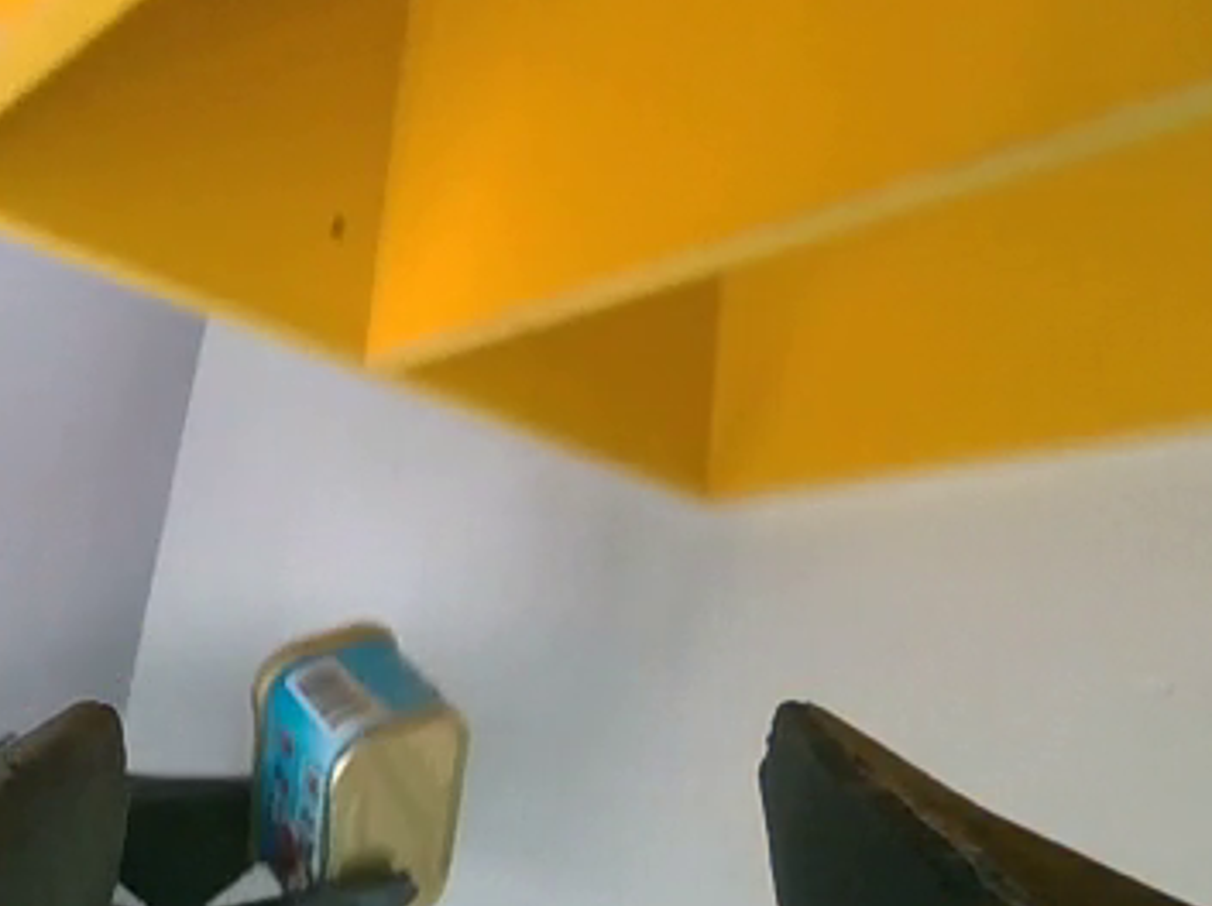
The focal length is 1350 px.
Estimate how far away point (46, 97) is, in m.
0.36
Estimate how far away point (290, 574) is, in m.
0.78
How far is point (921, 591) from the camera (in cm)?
47.5
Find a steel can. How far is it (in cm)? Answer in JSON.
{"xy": [358, 742], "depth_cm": 40.1}
